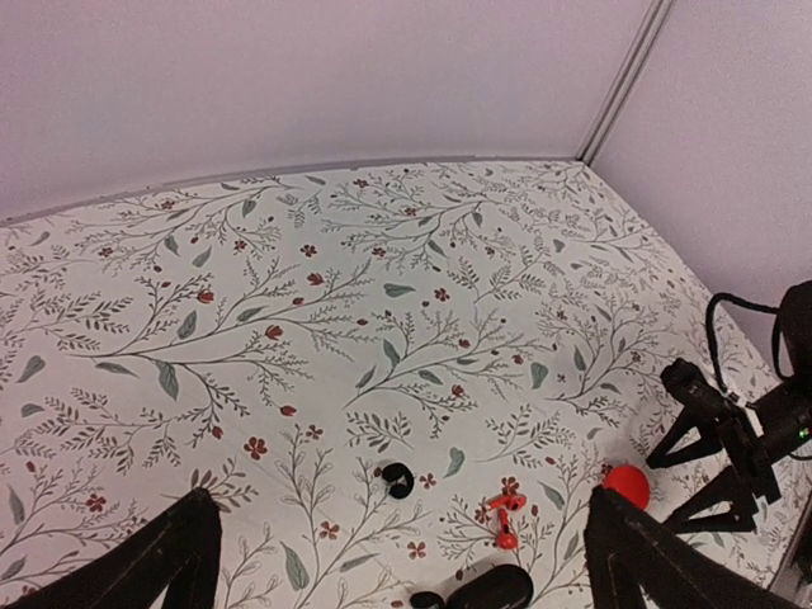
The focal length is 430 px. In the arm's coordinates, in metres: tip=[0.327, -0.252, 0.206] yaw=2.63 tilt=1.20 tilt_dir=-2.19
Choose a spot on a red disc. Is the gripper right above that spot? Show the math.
Red disc: at (624, 478)
Going straight down, the gripper lands at: (321, 579)
Offset right in the picture ≈ 0.247 m
Offset up in the picture ≈ 0.075 m
Picture right, in the arm's axes = (cos(yaw), sin(yaw)) = (cos(2.63), sin(2.63)) = (-0.872, 0.490)
Picture up, in the arm's axes = (-sin(yaw), cos(yaw)) = (-0.490, -0.872)
Move = offset right · picture right + offset up · picture up = 0.247 · (-0.872, 0.490) + 0.075 · (-0.490, -0.872) = (-0.252, 0.056) m
Target = tip + move = (0.327, -0.252) + (-0.252, 0.056) = (0.075, -0.196) m
Length of the move = √((-0.252)² + 0.056²) = 0.258 m
Lined up (within 0.02 m)? 0.258 ≥ 0.02, so no
